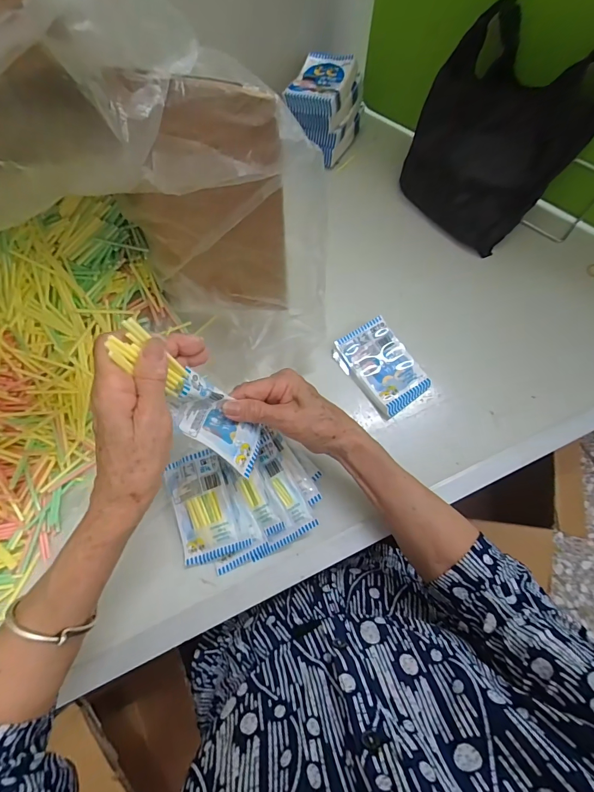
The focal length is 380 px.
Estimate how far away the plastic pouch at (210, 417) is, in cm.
32.3
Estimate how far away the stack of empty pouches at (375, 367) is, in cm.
45.7
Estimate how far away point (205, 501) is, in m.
0.382
